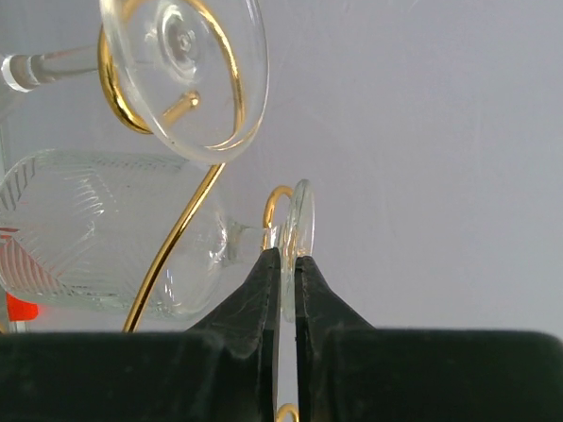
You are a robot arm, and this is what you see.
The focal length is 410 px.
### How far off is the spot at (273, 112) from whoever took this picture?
33 centimetres

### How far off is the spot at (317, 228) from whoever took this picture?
33 centimetres

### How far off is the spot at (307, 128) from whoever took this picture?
32 centimetres

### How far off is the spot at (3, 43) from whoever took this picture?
39 centimetres

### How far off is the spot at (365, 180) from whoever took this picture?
31 centimetres

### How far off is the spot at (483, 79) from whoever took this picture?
27 centimetres

